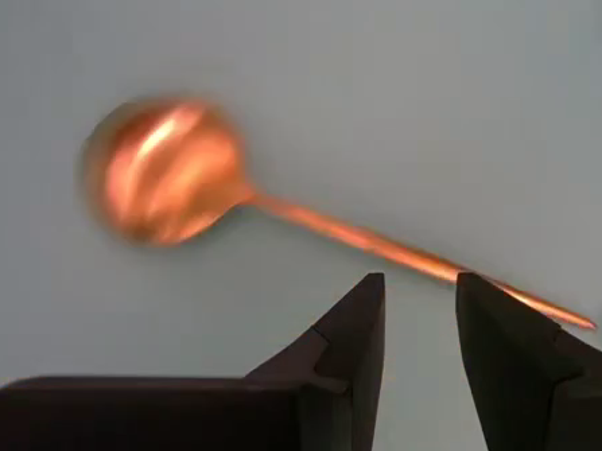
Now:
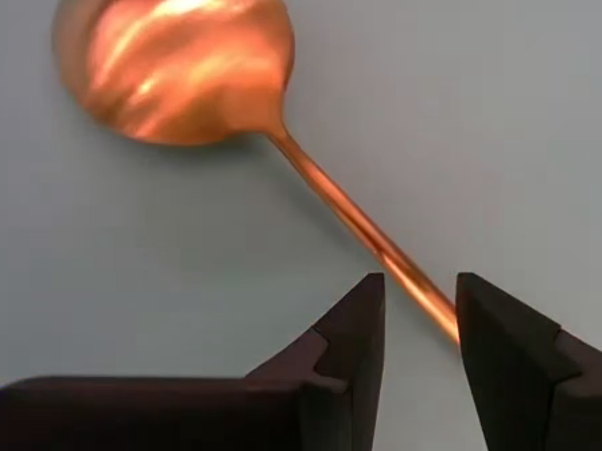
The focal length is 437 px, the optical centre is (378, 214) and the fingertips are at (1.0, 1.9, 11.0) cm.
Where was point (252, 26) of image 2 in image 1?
[204, 134]
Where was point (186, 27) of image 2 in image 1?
[163, 153]
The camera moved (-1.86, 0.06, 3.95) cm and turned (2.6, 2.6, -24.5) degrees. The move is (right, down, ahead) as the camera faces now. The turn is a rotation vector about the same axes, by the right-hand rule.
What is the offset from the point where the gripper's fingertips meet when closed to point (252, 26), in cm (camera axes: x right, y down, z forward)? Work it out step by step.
In image 1: (204, 134)
Lens distortion: small
Corrected for the turn = (204, 134) rotated by (-2.6, -2.6, 24.5) degrees = (229, 83)
Disparity in y = 83 − 26 = 57 px
Pixels from centre = 83 − 214 = -131 px
Depth = (focal length × move down − pixels from centre × move ahead) / disparity = (437 × 0.06 − (-131) × 3.95) / 57 = (26.22 − (-517.45)) / 57 = 543.67 / 57 = 9.5 cm
Right of the camera = (x − centre x) × depth / focal length = (252 − 378) × 9.5 / 437 = -2.7 cm
Down from the camera = (y − centre y) × depth / focal length = (26 − 214) × 9.5 / 437 = -4.1 cm
From the fingertips = (right, down, depth) − fingertips = (-2.7, -4.1, 9.5) − (1.0, 1.9, 11.0) = (-3.7, -6.0, -1.5) cm
If I closed now, would that point be between the fingertips? no
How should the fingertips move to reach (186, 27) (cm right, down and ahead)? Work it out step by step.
In image 1: (163, 153)
Lens distortion: small
Corrected for the turn = (163, 153) rotated by (-2.6, -2.6, 24.5) degrees = (182, 83)
Disparity in y = 83 − 27 = 56 px
Pixels from centre = 83 − 214 = -131 px
Depth = (focal length × move down − pixels from centre × move ahead) / disparity = (437 × 0.06 − (-131) × 3.95) / 56 = (26.22 − (-517.45)) / 56 = 543.67 / 56 = 9.7 cm
Right of the camera = (x − centre x) × depth / focal length = (186 − 378) × 9.7 / 437 = -4.3 cm
Down from the camera = (y − centre y) × depth / focal length = (27 − 214) × 9.7 / 437 = -4.2 cm
From the fingertips = (right, down, depth) − fingertips = (-4.3, -4.2, 9.7) − (1.0, 1.9, 11.0) = (-5.3, -6.1, -1.3) cm
If I closed now, would that point be between the fingertips? no
